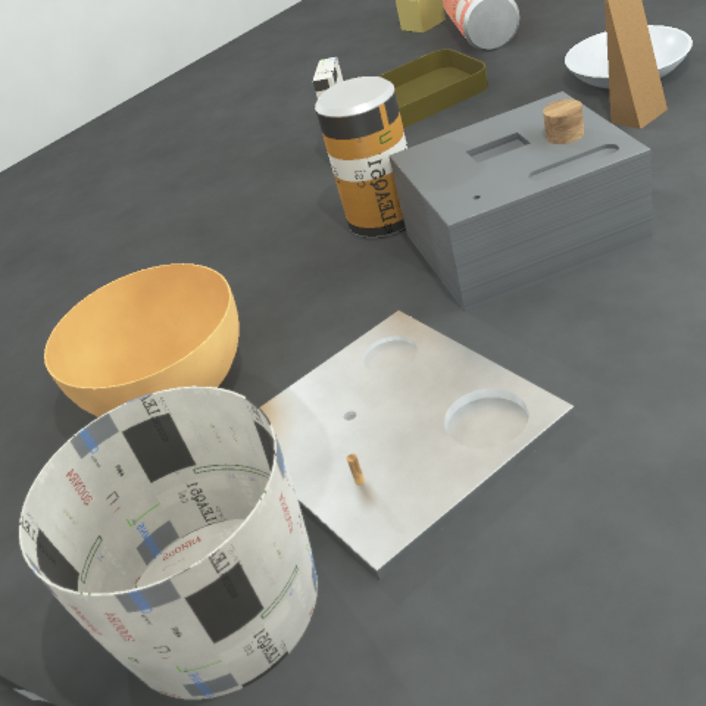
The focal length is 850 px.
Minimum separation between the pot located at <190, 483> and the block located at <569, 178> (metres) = 0.21
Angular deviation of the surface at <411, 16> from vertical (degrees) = 0
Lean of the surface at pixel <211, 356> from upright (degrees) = 6
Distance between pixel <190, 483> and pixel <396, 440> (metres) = 0.13
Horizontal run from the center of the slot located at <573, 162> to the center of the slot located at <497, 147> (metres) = 0.07
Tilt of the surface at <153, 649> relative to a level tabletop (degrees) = 85
